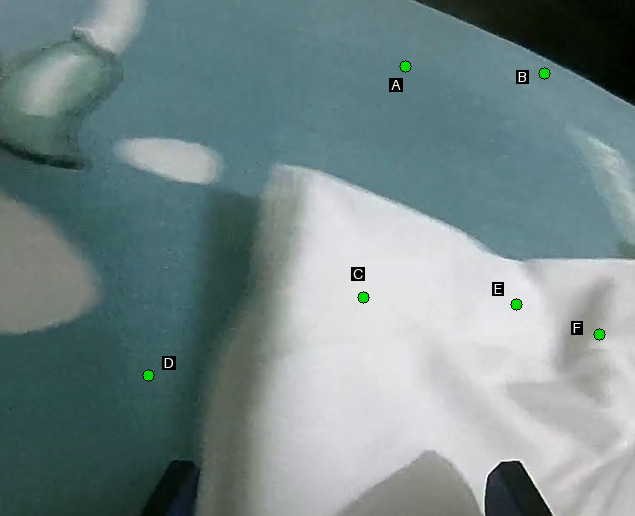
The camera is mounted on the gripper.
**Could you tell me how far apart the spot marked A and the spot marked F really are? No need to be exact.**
around 0.22 metres

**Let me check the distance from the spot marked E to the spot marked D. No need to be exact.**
around 0.11 metres

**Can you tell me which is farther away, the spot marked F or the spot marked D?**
the spot marked F

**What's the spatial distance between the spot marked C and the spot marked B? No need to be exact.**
around 0.38 metres

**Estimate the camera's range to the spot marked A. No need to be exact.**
around 0.31 metres

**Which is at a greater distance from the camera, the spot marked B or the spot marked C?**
the spot marked B

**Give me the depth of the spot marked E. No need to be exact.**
around 0.16 metres

